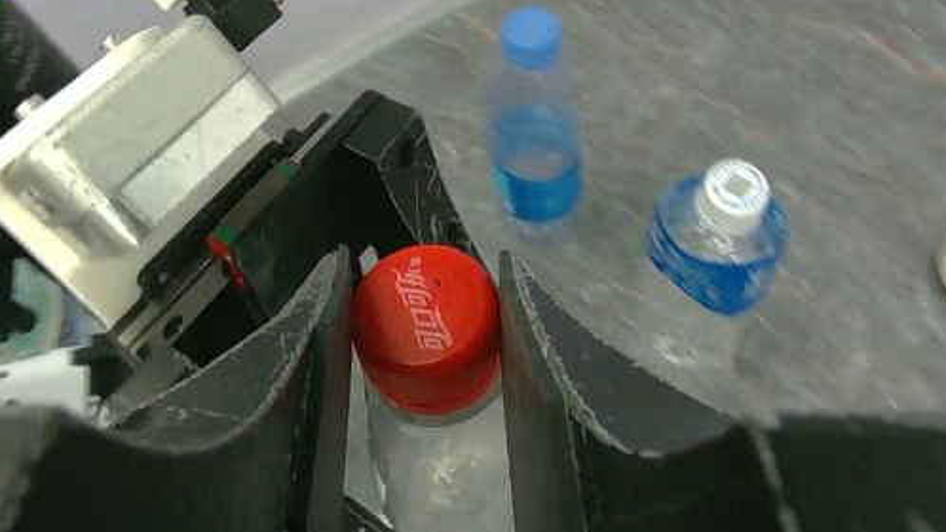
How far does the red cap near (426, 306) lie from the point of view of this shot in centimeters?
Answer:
~14.0 cm.
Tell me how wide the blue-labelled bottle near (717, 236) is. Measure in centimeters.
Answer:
~7.1 cm.
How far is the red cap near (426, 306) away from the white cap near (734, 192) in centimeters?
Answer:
~26.0 cm.
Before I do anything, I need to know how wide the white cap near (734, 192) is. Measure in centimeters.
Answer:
~3.1 cm.
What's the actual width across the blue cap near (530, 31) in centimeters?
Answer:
~3.2 cm.
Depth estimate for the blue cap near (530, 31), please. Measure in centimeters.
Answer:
~40.5 cm.
